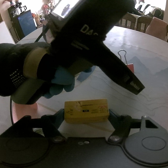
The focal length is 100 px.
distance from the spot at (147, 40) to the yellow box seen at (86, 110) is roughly 0.364 m
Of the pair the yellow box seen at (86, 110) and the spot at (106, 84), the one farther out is the spot at (106, 84).
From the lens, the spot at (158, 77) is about 0.187 m away.
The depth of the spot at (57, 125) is 0.099 m.
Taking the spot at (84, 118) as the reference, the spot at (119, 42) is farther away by 0.171 m.
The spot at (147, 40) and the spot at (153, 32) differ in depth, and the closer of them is the spot at (147, 40).
